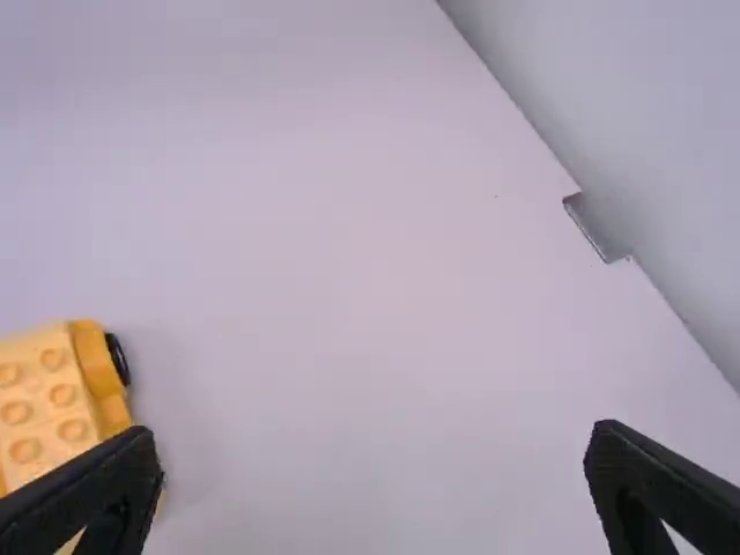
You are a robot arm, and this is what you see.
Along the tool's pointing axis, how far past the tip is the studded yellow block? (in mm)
74

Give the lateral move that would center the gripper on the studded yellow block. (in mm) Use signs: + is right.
-126

